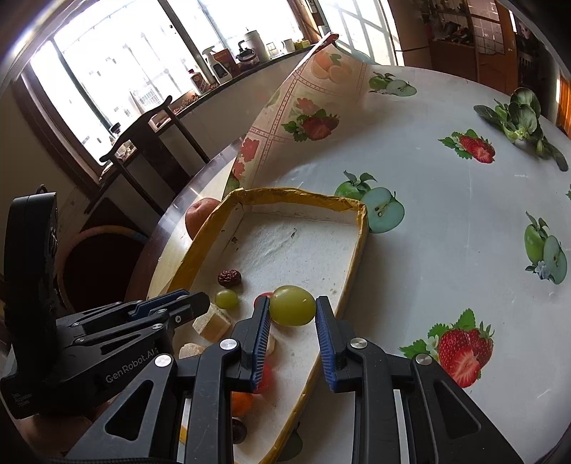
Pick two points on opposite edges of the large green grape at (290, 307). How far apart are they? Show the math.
Physical size ≈ 2.3 cm
Endpoints: (282, 286), (298, 326)
Size in the image = √((298 − 282)² + (326 − 286)²) = 43 px
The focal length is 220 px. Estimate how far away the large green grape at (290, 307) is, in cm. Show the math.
Distance from the camera = focal length × physical size ÷ size in the image = 220 × 2.3 ÷ 43 = 11.8 cm
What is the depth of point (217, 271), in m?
0.275
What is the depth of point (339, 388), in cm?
6.5
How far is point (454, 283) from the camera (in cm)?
16.7
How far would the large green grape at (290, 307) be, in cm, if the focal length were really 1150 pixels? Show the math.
Distance from the camera = focal length × physical size ÷ size in the image = 1150 × 2.3 ÷ 43 = 61.5 cm
